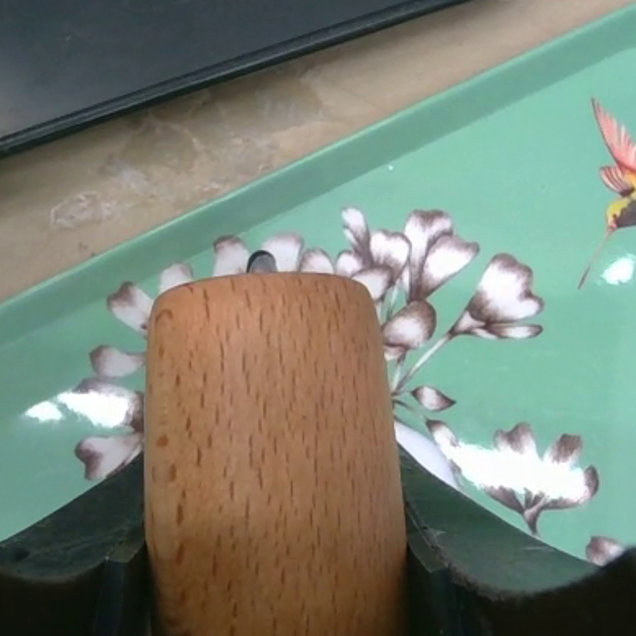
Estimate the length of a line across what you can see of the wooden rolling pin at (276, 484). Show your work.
True span ≈ 2.9 cm
Opposite edges: (146, 488), (400, 481)
Span in the image = √((400 - 146)² + (488 - 481)²) = 254 px
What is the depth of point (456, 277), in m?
0.272
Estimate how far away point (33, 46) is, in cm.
28.9
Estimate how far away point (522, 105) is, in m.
0.283
